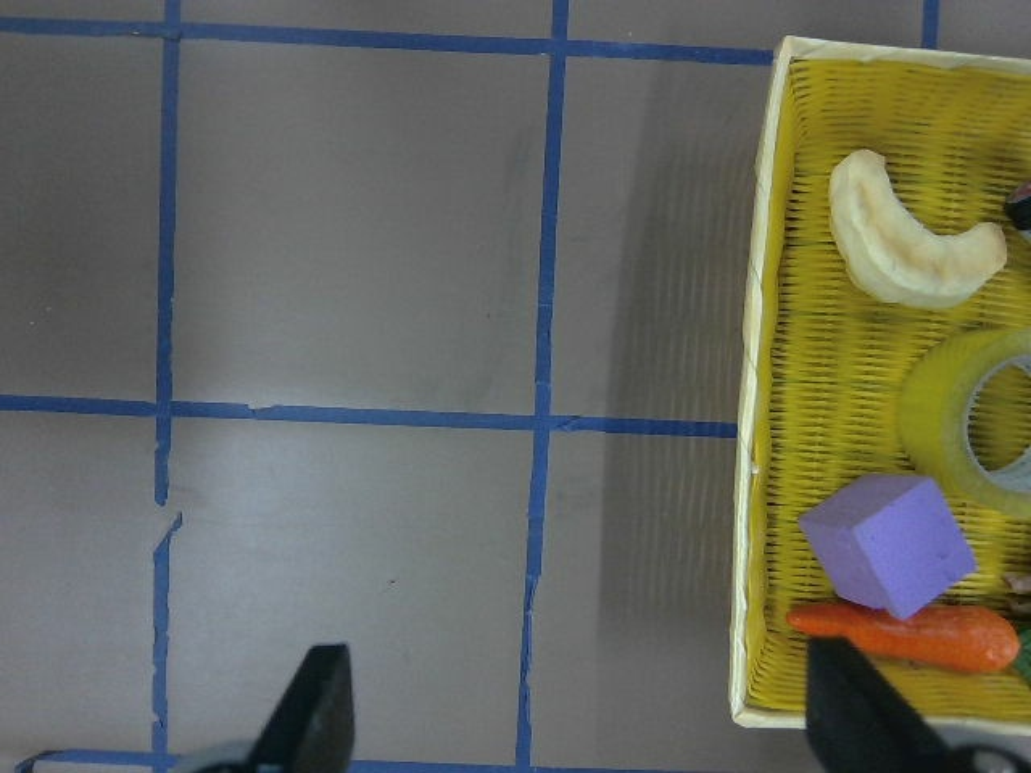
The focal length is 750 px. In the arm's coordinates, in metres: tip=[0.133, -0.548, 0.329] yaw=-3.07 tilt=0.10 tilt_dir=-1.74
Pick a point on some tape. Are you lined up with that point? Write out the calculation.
Tape: pixel (943, 387)
Where the gripper would land: (531, 474)
Offset right in the picture: about 0.243 m
Offset up in the picture: about 0.051 m
Picture right, in the arm's axes = (cos(yaw), sin(yaw)) = (cos(-3.07), sin(-3.07)) = (-0.997, -0.072)
Picture up, in the arm's axes = (-sin(yaw), cos(yaw)) = (0.072, -0.997)
Move = offset right * picture right + offset up * picture up = 0.243 * (-0.997, -0.072) + 0.051 * (0.072, -0.997) = (-0.239, -0.068) m
New position = tip + move = (0.133, -0.548) + (-0.239, -0.068) = (-0.106, -0.616) m
Distance to move = sqrt((-0.239)^2 + (-0.068)^2) = 0.248 m
Lined up (within 0.02 m)? 0.248 >= 0.02, so no
